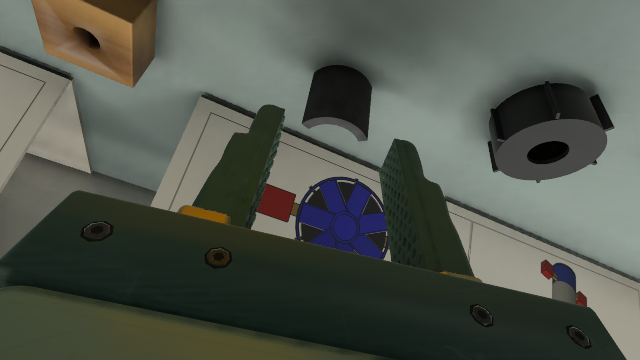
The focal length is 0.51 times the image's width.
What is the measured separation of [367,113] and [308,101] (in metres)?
0.029

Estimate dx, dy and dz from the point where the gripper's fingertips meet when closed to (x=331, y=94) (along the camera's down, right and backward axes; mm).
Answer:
(-23, -1, -7)

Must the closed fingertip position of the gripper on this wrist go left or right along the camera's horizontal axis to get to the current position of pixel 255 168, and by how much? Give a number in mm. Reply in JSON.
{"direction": "left", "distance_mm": 27}

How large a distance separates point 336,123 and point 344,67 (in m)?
0.036

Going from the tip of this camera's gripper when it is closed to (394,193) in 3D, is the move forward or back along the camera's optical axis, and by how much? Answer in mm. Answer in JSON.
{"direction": "back", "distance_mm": 24}

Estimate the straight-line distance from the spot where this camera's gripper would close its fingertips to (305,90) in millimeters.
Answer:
52

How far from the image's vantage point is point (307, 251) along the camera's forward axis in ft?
0.215

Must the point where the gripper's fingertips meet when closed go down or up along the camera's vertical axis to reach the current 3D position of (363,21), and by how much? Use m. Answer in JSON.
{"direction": "up", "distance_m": 0.054}

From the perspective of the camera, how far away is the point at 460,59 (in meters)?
0.159

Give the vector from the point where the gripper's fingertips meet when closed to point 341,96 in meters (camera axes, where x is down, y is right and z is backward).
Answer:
(-0.022, 0.003, -0.006)

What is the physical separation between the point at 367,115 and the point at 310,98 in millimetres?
29

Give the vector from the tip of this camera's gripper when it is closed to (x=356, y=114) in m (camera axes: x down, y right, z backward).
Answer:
(-0.013, 0.010, -0.004)

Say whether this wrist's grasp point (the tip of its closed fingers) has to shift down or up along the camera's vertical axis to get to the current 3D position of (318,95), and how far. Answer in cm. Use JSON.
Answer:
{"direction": "up", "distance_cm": 2.3}

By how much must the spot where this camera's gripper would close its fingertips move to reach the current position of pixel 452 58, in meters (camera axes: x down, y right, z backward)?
(-0.041, 0.056, -0.008)

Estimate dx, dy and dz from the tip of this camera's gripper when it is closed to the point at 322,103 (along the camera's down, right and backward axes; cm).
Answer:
(-1.8, -0.5, -0.4)

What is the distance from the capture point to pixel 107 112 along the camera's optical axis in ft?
0.750

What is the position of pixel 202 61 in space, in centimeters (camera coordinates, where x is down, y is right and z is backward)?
(-6.4, -6.4, -18.2)

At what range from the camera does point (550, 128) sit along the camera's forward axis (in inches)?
6.07

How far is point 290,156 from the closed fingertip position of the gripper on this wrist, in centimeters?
6.3

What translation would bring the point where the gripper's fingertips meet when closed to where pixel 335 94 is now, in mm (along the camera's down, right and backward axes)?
(-23, 1, -7)
